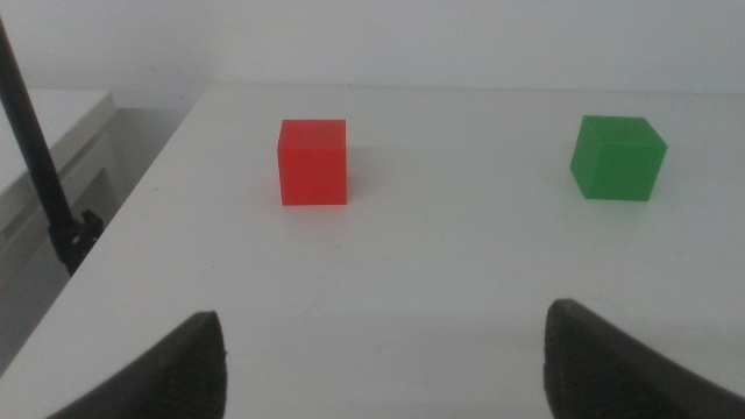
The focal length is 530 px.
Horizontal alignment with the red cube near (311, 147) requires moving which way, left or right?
left
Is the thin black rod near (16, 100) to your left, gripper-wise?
Yes
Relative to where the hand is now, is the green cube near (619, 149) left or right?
right
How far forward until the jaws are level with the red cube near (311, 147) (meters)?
0.276
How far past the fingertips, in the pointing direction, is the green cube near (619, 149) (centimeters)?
28.3
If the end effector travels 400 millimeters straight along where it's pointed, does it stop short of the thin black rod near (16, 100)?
No
